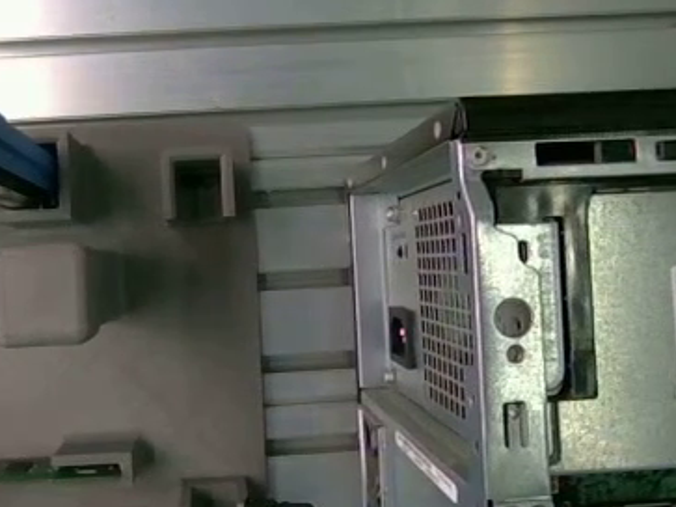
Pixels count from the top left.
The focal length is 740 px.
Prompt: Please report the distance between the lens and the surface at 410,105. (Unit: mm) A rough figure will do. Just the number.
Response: 366

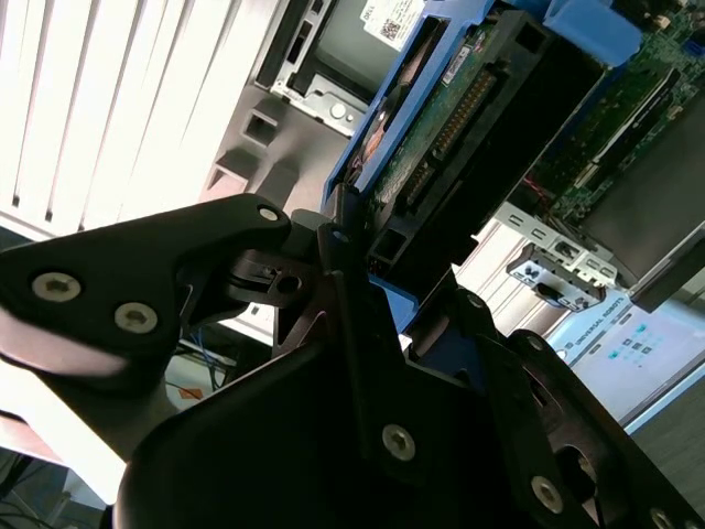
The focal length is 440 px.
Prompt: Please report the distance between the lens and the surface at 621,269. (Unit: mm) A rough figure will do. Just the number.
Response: 391

